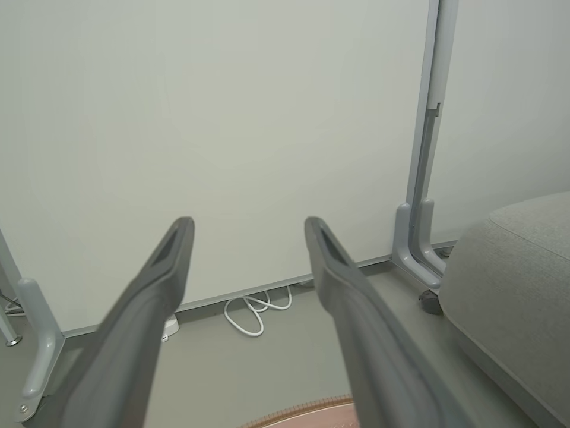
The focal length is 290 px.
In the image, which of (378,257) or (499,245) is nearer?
(499,245)

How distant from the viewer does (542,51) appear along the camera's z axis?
0.80 m

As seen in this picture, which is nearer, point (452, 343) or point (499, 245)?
point (499, 245)

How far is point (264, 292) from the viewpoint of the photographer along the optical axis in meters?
0.90

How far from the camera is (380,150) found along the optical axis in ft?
2.48

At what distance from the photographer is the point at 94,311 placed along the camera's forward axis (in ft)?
2.20

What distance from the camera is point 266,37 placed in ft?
1.84

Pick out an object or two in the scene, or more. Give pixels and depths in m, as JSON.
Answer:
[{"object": "seat", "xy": [550, 285], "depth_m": 0.441}]

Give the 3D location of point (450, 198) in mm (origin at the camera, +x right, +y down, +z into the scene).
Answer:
(497, -48, 911)

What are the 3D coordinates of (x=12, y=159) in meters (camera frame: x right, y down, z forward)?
(-0.518, -0.103, 0.491)

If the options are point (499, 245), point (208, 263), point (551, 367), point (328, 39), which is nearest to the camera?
point (551, 367)

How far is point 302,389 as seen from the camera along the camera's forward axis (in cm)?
62.4

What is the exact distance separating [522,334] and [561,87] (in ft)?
2.67

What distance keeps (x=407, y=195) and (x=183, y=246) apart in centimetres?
84.8

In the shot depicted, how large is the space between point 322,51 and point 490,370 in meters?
0.70

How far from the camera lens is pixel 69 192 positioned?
54.8 cm

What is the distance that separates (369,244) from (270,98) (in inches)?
19.99

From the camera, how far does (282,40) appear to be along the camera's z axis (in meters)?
0.57
